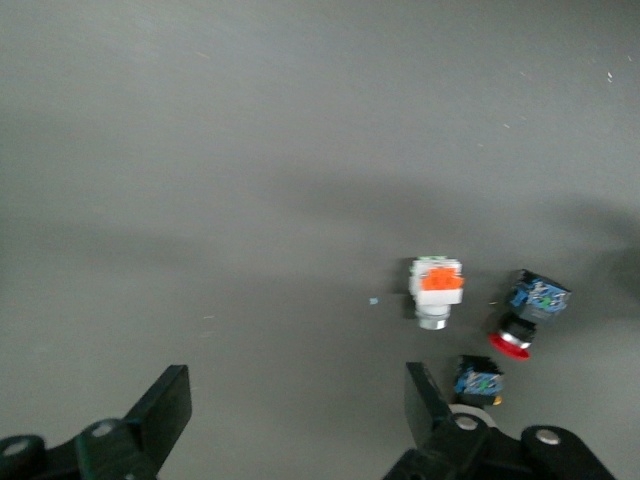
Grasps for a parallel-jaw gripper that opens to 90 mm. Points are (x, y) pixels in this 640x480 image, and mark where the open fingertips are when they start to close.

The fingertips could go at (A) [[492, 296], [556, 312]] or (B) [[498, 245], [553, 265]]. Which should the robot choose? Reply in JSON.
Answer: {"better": "A", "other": "slips"}

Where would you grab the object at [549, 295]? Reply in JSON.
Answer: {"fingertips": [[487, 293], [565, 311]]}

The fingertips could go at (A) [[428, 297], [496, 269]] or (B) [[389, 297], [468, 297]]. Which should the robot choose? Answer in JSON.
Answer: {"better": "B", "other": "finger_hits_object"}

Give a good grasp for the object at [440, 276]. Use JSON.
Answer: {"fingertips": [[396, 285], [465, 280]]}

